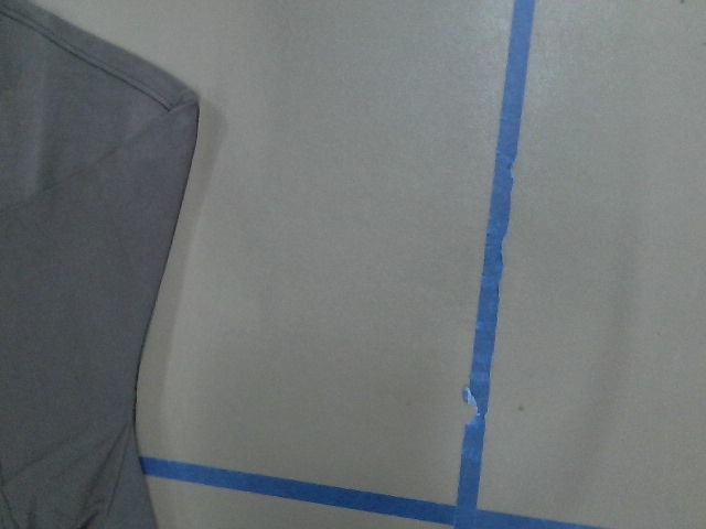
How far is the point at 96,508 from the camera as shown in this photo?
266mm

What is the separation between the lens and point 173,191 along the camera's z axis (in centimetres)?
27.2

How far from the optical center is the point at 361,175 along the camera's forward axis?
26.4 centimetres

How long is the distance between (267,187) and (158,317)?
3.57 inches

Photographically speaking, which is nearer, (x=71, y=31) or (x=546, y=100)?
(x=546, y=100)

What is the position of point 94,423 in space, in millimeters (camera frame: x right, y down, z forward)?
(-137, 85, 268)

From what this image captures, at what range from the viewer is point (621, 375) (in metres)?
0.25

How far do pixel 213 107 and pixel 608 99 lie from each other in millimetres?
203

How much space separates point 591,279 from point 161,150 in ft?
0.76

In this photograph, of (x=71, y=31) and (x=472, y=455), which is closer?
(x=472, y=455)

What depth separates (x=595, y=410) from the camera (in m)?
0.25

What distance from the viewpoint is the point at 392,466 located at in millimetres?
255

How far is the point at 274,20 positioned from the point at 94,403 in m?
0.23

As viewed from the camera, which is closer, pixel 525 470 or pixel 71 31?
pixel 525 470

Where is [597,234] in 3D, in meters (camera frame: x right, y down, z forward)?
(0.119, -0.014, 0.250)

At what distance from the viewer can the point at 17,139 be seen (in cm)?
28.5

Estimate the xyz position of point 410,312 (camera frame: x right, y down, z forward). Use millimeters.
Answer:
(29, 25, 258)

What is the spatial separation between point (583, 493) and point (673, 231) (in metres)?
0.13

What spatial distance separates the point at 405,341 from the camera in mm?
257

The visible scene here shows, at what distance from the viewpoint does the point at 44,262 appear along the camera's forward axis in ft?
0.91

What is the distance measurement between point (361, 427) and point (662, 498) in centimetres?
14.7
